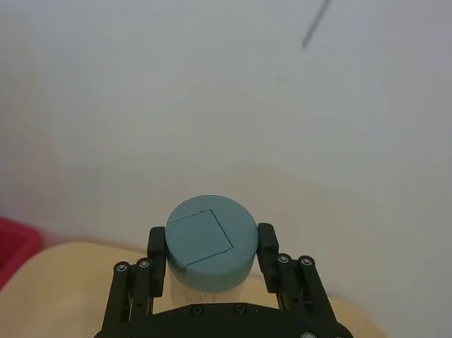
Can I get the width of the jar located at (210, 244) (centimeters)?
4.7 cm
